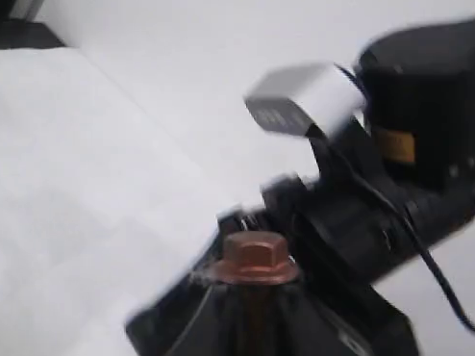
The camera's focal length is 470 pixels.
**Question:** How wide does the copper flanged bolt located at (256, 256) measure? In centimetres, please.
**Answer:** 1.6 centimeters.

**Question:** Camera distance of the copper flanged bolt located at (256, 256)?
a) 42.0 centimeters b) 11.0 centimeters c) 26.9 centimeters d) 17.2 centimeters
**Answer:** b)

